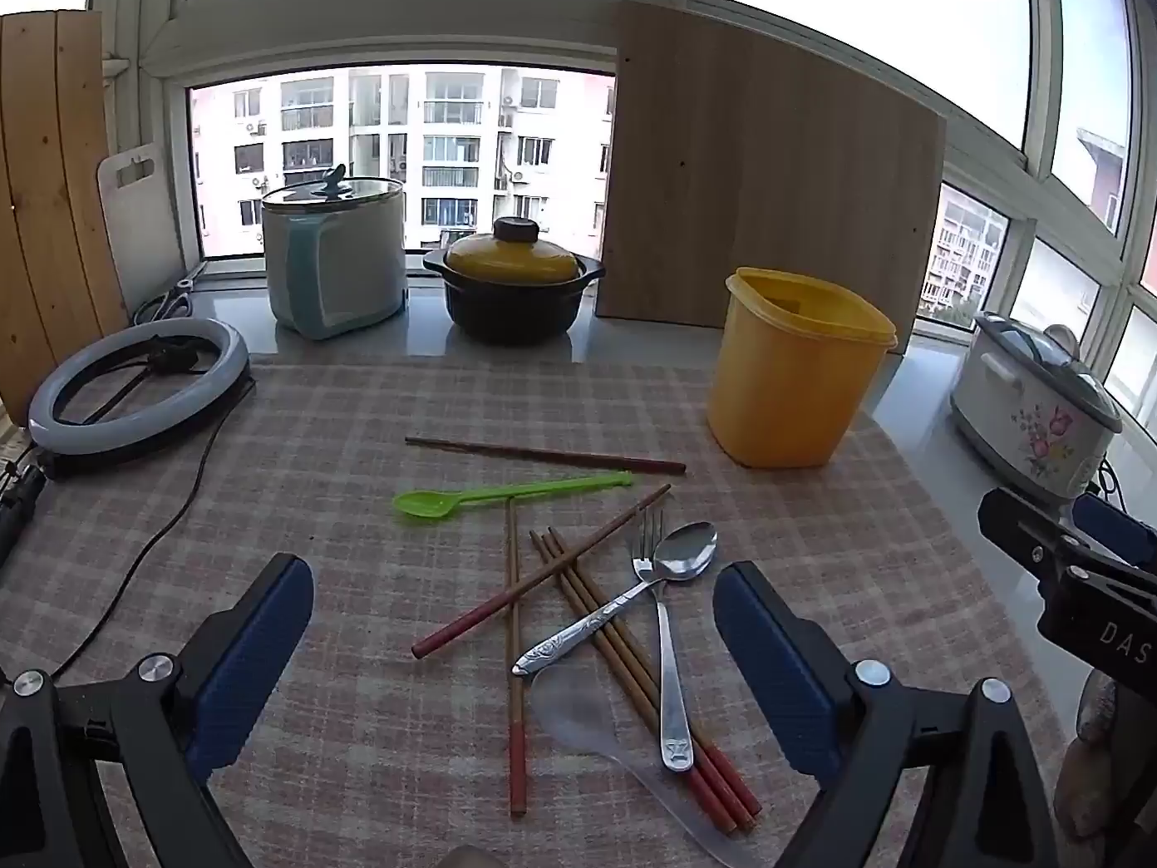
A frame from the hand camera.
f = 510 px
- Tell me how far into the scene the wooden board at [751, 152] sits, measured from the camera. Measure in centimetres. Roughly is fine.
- 53 cm
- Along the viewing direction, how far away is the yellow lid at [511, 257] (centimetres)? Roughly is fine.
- 51 cm
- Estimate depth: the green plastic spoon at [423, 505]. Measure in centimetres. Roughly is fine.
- 34 cm
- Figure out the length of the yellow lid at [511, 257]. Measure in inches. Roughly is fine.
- 5 in
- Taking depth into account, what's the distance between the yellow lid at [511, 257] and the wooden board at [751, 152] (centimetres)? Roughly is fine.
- 35 cm
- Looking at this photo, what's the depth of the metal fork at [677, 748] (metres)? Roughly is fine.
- 0.20 m
